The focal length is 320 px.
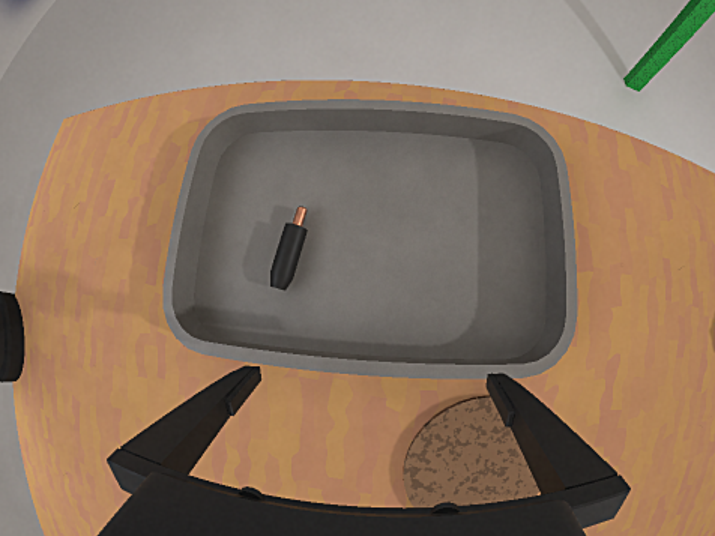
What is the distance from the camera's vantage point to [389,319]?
0.160m

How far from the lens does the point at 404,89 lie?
18.5 cm

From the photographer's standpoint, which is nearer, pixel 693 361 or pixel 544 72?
pixel 693 361

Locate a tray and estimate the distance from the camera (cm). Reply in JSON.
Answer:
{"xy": [380, 242], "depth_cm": 16.7}

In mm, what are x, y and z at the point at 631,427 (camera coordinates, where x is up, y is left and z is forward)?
(-104, -171, 135)

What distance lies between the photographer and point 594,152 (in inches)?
6.57

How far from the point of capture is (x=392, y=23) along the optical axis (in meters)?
0.953

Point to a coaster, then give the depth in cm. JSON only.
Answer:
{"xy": [466, 458], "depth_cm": 14.3}

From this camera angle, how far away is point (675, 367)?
0.448ft

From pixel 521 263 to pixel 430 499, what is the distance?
13.9 cm

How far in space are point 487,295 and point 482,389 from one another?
0.050 meters

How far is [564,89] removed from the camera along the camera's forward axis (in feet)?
2.795

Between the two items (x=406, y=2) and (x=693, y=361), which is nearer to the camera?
(x=693, y=361)

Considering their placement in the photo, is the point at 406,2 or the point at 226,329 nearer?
the point at 226,329

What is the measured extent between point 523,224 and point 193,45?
1.508 m

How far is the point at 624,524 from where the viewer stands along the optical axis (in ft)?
0.394

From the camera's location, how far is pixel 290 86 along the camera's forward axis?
193mm

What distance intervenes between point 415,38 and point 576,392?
1185mm

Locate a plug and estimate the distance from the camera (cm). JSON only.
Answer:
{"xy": [289, 251], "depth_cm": 15.8}

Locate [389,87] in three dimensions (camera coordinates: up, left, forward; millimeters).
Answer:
(116, -19, 186)
